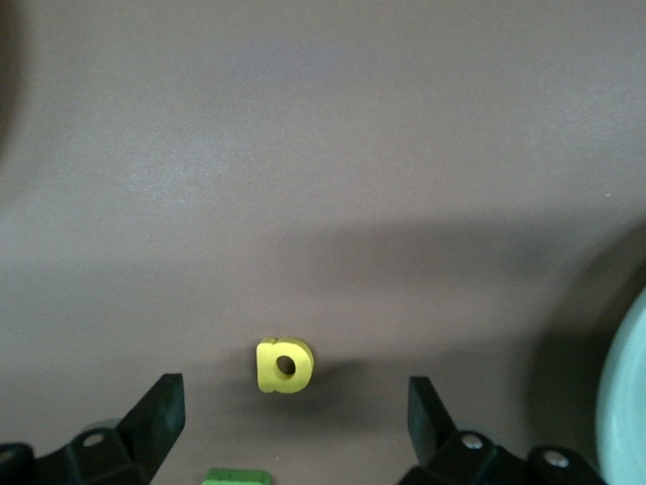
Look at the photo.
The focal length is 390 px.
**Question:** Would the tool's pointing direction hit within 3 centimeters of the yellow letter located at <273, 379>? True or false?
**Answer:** True.

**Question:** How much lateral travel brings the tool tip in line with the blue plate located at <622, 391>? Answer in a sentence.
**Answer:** The off-center distance of the blue plate located at <622, 391> from the gripper centerline is 12.4 centimeters to the right.

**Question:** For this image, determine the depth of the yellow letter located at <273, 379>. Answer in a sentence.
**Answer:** The yellow letter located at <273, 379> sits 18.1 centimeters from the camera.

